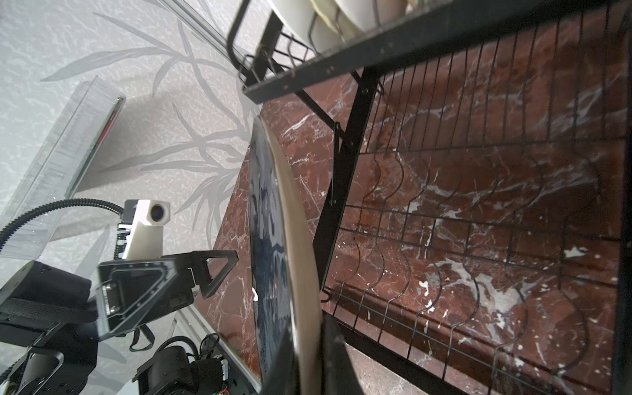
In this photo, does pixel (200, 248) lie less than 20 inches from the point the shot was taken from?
No
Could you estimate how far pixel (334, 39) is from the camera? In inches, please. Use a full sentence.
Measured from the camera, pixel (334, 39) is 5.9 inches away.
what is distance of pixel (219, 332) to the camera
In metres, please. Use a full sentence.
Looking through the camera, pixel (219, 332) is about 0.528 metres away.
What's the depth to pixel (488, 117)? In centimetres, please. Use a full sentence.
The z-distance from the camera to pixel (488, 117) is 29.8 centimetres.
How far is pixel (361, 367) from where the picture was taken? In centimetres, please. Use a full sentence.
Relative to the camera, pixel (361, 367) sits at a depth of 30.6 centimetres.
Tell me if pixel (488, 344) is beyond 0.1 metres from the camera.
Yes
